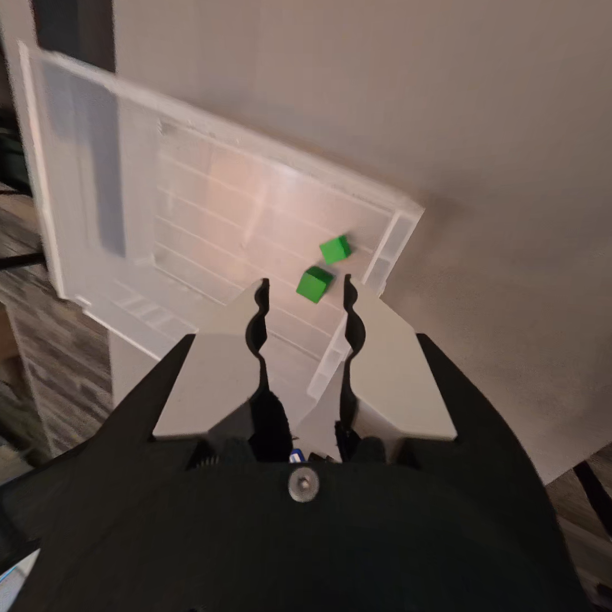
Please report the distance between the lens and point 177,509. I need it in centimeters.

4.6

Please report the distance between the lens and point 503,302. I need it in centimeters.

21.4

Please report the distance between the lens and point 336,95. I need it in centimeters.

20.5

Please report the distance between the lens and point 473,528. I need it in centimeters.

4.4

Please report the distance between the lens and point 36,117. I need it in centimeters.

19.6

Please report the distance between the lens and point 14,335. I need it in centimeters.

245.1

